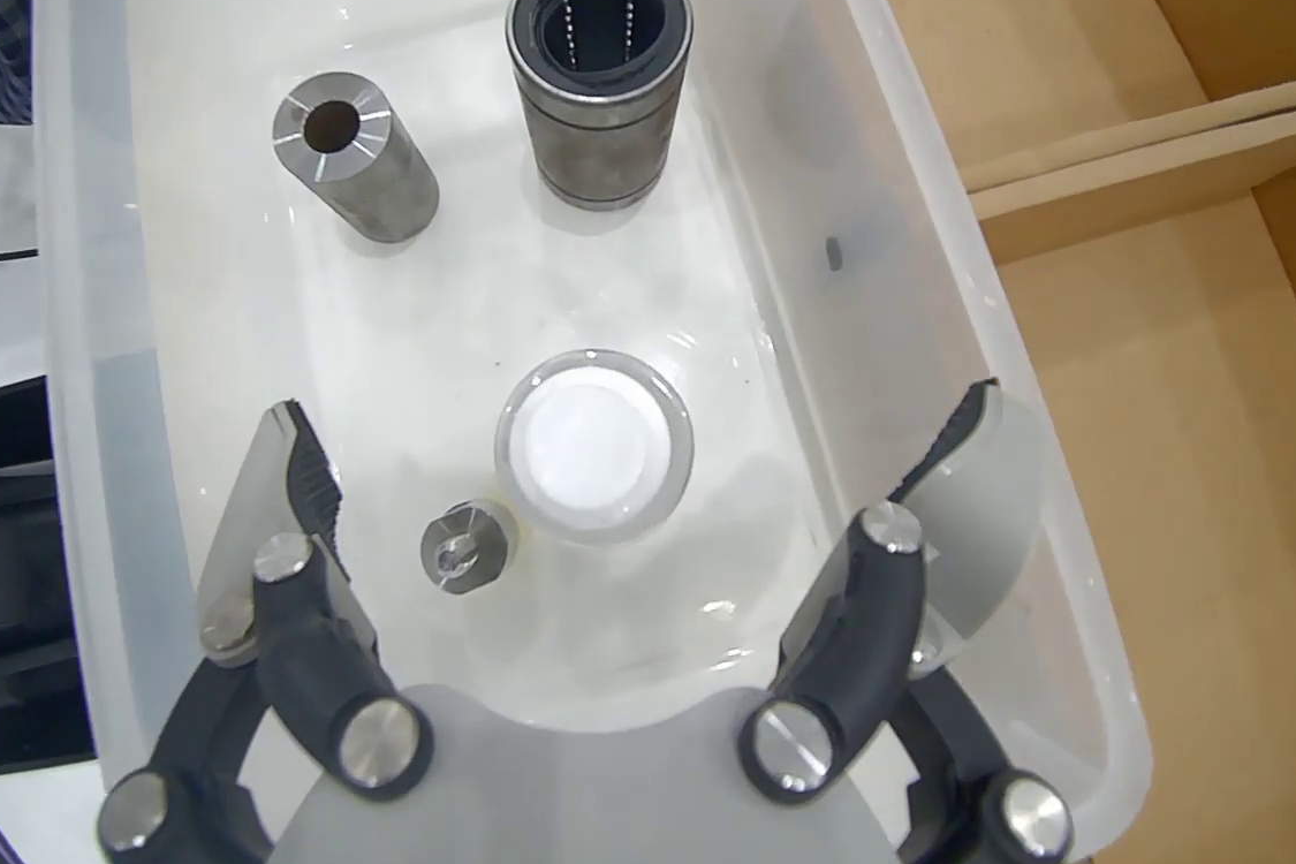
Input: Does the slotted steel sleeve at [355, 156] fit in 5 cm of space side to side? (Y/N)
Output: Y.
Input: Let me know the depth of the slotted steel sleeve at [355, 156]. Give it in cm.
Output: Approx. 16.6 cm.
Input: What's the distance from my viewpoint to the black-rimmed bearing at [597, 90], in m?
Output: Approx. 0.147 m.
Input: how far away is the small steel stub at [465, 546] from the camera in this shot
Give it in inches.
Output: Approx. 5.9 in.
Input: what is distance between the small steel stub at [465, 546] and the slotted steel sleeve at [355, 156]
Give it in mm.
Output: Approx. 120 mm.
